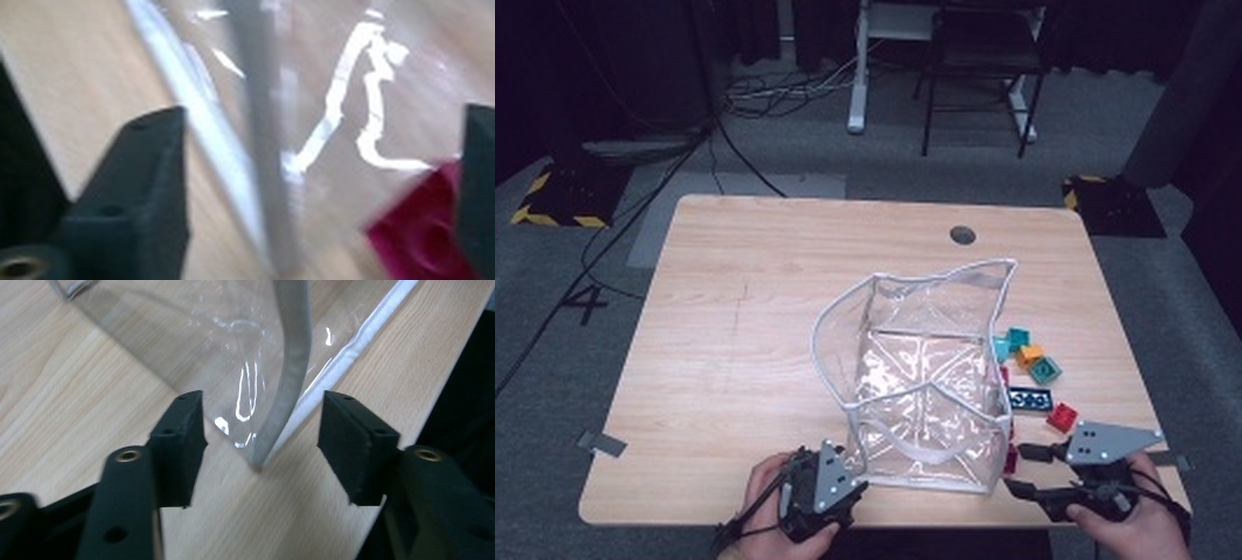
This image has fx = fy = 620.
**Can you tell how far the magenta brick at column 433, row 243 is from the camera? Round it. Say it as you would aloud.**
sixteen centimetres

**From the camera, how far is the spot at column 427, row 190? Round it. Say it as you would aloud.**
sixteen centimetres

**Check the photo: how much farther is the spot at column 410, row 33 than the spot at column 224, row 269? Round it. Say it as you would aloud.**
three centimetres

